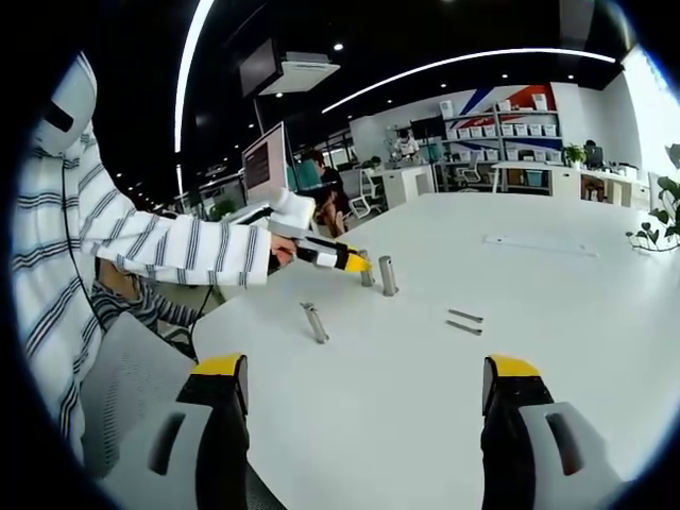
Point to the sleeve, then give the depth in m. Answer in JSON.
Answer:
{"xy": [181, 249], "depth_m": 0.263}

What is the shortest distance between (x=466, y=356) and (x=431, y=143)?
177.77 inches

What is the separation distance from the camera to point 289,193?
1.071 ft

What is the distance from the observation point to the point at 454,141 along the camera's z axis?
4.316m

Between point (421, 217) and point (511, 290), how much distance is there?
491 millimetres

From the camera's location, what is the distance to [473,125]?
383.1 cm

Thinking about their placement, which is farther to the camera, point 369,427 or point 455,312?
point 455,312

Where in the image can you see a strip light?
[187, 65]

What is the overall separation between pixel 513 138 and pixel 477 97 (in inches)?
49.60

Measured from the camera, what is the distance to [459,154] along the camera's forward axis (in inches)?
171.34

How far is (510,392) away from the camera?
8.7 cm

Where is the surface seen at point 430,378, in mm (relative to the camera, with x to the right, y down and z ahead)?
(80, 124, 206)

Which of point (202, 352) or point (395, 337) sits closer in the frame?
point (395, 337)

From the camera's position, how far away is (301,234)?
34.2 centimetres

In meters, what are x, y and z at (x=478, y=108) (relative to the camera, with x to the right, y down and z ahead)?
(2.752, -3.383, 3.606)

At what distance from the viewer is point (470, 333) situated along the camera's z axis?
0.808ft

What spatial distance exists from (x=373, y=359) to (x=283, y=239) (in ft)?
0.729

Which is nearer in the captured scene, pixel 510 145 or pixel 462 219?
pixel 462 219

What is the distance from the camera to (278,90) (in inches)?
106.26
